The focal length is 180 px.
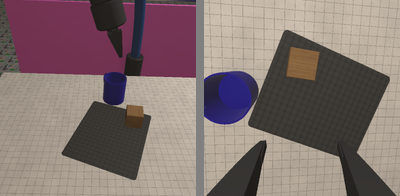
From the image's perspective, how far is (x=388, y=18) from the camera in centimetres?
38.7

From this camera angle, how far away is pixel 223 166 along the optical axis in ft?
1.313

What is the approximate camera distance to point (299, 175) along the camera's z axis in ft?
1.400

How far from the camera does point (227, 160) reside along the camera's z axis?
0.399m

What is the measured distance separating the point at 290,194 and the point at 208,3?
1.476ft

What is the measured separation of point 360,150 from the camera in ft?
1.427

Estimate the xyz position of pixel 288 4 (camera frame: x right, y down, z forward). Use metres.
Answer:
(-0.027, -0.189, 0.357)

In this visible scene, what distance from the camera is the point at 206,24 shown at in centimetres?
34.6

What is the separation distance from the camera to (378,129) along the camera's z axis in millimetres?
431

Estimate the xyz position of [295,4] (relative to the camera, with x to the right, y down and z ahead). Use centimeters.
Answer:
(-1.3, -19.1, 35.9)

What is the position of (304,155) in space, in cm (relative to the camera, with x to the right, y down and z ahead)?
(0.7, 13.5, 41.9)

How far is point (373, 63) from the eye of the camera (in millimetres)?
400

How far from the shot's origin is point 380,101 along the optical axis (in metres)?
0.419
